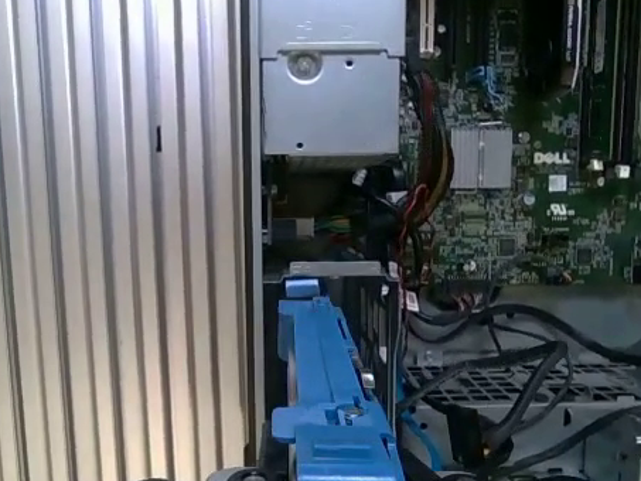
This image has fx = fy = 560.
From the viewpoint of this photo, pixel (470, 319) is 433 mm away.
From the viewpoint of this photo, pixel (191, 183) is 440 mm away.
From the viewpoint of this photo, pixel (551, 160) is 429 mm away.
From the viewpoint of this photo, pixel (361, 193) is 391 mm away.
